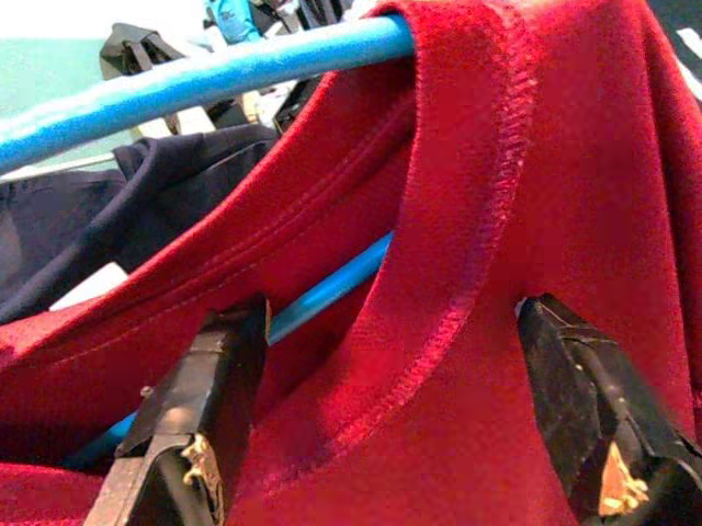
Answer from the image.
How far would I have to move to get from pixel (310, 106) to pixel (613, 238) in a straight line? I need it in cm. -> 7.5 centimetres
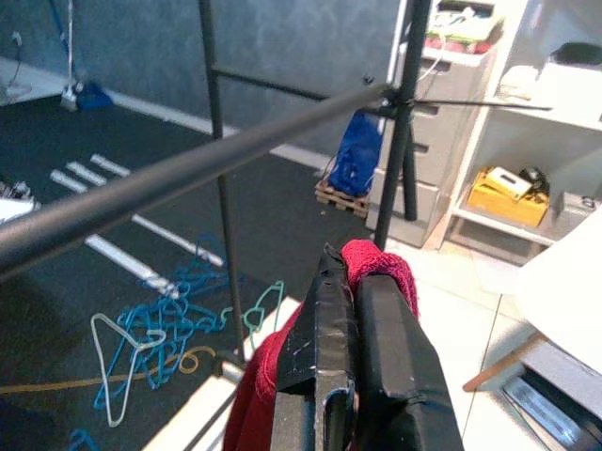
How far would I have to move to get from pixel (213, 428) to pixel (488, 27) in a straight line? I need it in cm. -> 145.4 centimetres
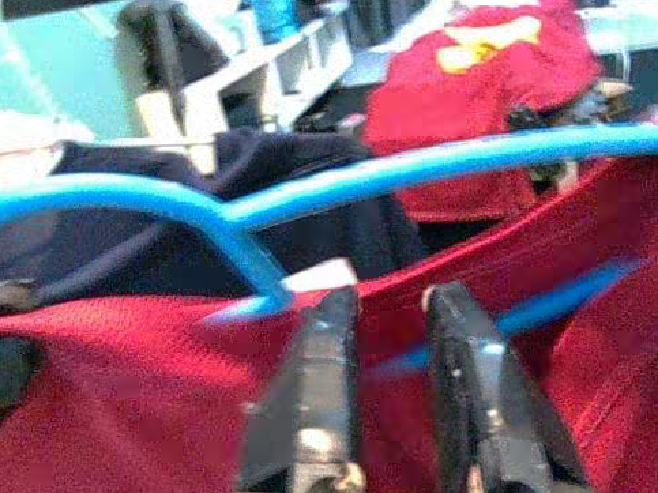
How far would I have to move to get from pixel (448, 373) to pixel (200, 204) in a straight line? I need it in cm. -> 5.7 centimetres
